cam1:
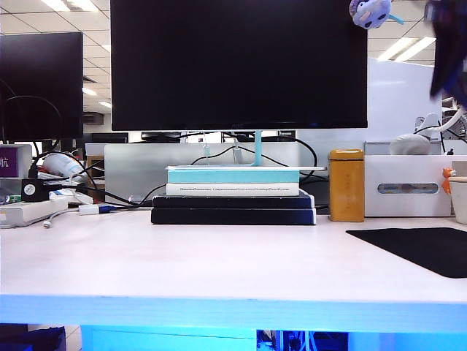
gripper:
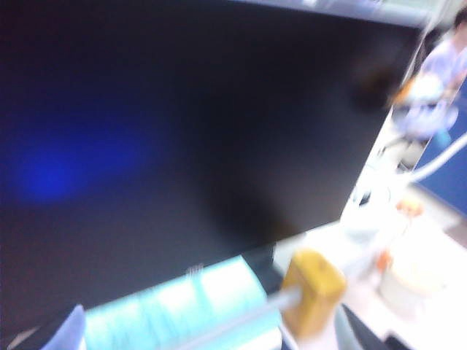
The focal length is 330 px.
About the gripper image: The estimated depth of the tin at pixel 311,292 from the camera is 49.8cm.
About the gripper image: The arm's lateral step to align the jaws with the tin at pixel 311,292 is 11.5cm to the right.
